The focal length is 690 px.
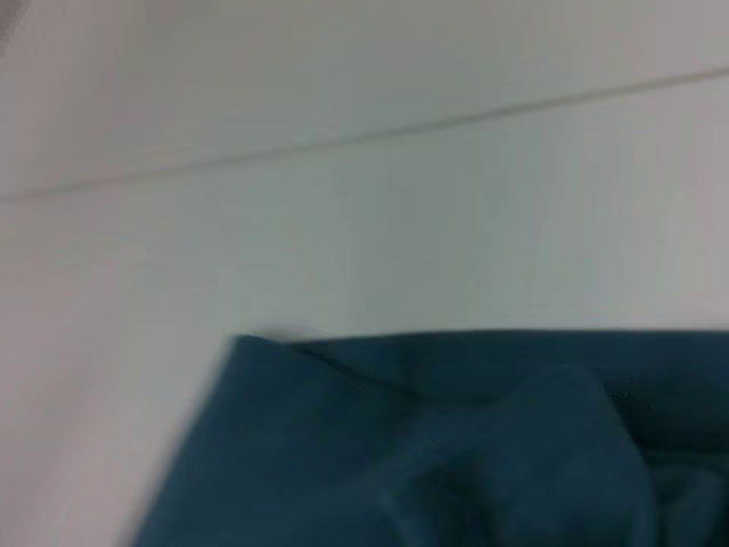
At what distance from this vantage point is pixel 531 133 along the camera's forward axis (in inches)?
12.05

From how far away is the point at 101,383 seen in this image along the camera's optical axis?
35.8 centimetres

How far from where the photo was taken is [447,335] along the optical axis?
27.2 cm

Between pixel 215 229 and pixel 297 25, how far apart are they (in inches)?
5.88

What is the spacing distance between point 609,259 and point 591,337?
0.04 metres

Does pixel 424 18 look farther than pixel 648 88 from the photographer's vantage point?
Yes

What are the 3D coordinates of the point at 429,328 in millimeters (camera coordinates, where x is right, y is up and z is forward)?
(24, -22, 281)

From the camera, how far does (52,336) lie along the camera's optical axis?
0.40 m

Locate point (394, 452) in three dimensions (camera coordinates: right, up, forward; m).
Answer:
(0.008, -0.064, 0.250)

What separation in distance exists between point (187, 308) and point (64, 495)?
4.11 inches

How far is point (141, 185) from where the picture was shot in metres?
0.43

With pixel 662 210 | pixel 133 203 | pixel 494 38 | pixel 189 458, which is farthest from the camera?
pixel 133 203

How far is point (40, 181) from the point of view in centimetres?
49.6

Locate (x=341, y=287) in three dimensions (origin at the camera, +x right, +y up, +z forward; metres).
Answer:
(-0.014, -0.005, 0.315)

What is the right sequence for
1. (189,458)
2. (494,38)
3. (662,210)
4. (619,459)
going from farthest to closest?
(494,38) → (189,458) → (662,210) → (619,459)

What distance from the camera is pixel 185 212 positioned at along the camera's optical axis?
39.8cm

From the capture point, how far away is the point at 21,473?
35.3 cm

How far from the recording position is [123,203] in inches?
17.01

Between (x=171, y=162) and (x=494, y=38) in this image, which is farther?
(x=171, y=162)

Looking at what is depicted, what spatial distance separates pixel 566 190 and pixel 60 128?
0.40m

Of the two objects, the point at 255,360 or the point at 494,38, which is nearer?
the point at 255,360

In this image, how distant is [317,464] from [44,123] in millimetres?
404

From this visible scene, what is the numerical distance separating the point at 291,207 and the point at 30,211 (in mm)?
231
